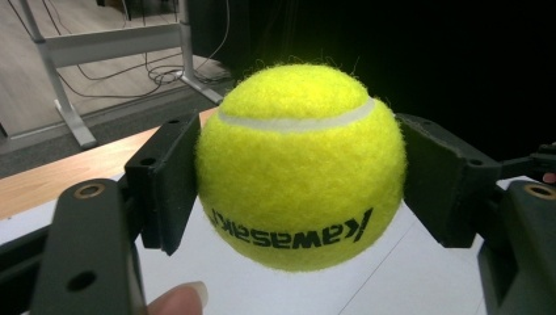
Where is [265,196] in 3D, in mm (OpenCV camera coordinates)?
(-4, 11, 81)

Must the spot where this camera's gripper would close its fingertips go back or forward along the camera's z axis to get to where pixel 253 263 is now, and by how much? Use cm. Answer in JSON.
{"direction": "forward", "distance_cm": 18.5}

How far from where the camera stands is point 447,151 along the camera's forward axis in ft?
0.269

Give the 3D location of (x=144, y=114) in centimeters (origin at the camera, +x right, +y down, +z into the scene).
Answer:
(-78.7, -25.4, 167.6)

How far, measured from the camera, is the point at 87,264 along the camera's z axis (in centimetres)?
5.3

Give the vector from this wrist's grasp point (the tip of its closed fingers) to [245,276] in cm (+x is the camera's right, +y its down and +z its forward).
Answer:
(-3.6, 12.1, 17.2)

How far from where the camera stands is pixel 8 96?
1633mm

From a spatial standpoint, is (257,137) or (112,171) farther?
(112,171)

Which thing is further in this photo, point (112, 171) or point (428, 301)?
point (112, 171)

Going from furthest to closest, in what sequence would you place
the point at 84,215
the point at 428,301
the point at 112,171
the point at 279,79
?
1. the point at 112,171
2. the point at 428,301
3. the point at 279,79
4. the point at 84,215

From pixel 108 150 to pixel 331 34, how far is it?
1171 mm

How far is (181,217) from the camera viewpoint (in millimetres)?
90

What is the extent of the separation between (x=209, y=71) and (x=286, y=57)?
840mm

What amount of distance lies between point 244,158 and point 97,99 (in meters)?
2.005

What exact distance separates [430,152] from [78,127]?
1.717m

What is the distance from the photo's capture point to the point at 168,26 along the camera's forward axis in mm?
1729

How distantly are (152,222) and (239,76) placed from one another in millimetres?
2026

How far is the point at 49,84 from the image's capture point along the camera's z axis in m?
1.791

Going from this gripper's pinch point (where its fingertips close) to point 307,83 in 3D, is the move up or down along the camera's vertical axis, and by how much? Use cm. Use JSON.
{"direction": "up", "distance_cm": 1.8}

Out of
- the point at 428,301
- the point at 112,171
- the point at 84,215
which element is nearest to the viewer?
the point at 84,215

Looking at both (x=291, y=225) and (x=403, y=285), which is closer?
(x=291, y=225)

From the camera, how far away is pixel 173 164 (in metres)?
0.084

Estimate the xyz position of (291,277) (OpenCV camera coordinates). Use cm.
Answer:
(1.4, 12.0, 28.5)

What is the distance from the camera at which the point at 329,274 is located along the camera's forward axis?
293mm

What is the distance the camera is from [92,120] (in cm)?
158.0

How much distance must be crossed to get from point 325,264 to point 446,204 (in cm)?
4.1

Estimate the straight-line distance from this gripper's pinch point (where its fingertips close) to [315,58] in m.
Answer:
1.441
